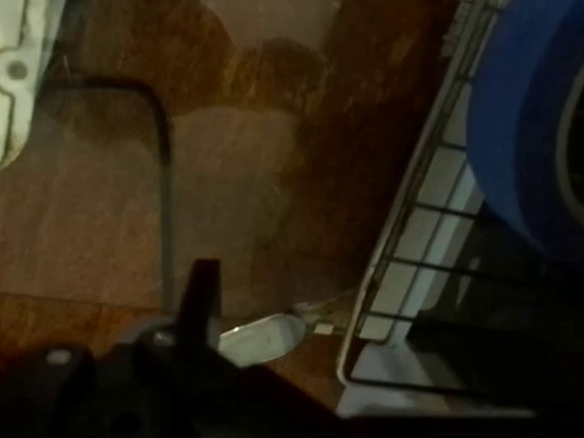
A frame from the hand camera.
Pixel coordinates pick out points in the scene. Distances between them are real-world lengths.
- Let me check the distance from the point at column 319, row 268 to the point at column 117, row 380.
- 17.0 centimetres
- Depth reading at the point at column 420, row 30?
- 23.7 centimetres
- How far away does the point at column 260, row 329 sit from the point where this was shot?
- 27.5 centimetres
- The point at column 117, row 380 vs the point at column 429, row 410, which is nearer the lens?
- the point at column 117, row 380
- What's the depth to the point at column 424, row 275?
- 24.1 centimetres
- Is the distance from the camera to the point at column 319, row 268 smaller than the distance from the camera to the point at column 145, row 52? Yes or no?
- no
